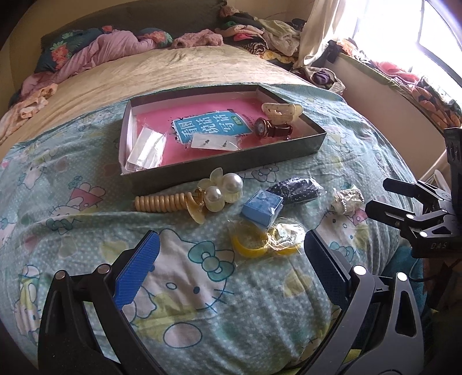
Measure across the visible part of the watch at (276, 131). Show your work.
True size ≈ 6.2 cm
Endpoints: (253, 126), (290, 135)
Size in the image = √((290 - 253)² + (135 - 126)²) = 38 px
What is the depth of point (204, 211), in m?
0.181
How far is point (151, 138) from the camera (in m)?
0.216
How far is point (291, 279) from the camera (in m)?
0.151
